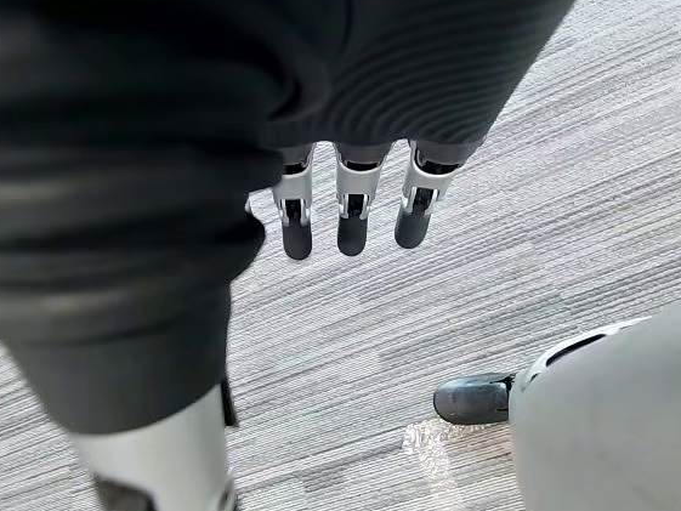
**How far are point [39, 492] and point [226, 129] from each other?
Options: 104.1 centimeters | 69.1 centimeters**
104.1 centimeters

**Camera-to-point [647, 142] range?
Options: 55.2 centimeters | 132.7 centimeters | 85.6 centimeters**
55.2 centimeters

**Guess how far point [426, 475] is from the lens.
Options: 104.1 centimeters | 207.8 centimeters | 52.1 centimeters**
52.1 centimeters

